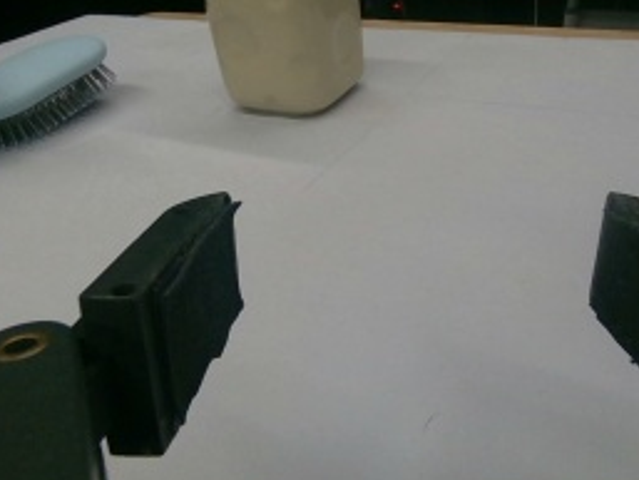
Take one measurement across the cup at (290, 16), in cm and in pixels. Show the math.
Real size ≈ 9.4 cm
Endpoints: (210, 25), (358, 10)
Size in the image = √((358 − 210)² + (25 − 10)²) = 149 px
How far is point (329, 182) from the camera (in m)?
0.282
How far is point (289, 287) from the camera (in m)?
0.216
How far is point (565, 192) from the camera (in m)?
0.254
